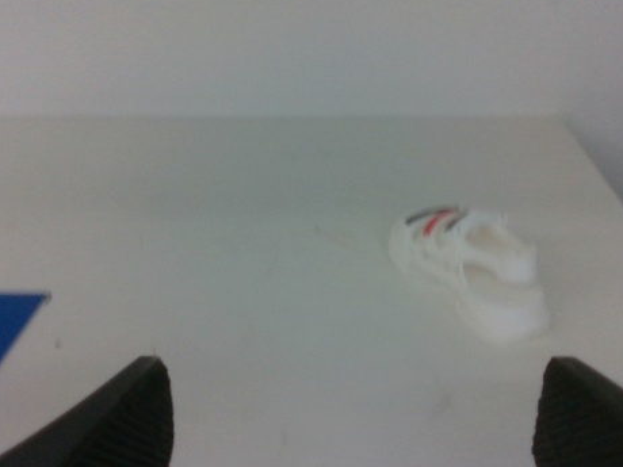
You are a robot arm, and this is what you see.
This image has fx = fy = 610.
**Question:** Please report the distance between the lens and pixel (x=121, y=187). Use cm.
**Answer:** 53.3 centimetres

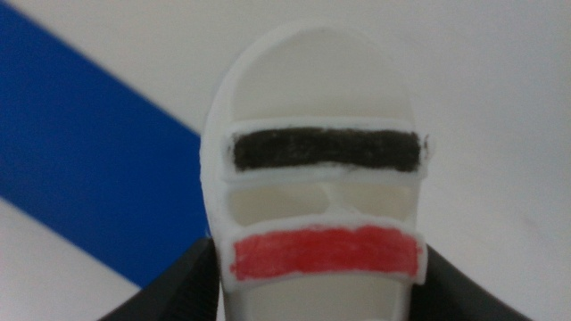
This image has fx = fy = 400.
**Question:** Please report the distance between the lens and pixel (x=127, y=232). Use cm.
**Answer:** 24.6 centimetres

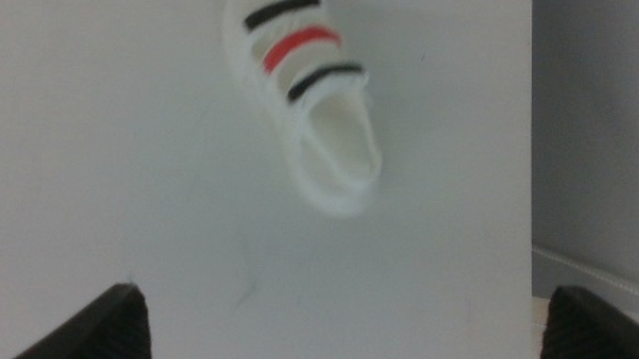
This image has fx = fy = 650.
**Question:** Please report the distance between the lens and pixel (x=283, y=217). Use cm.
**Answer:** 34.1 centimetres

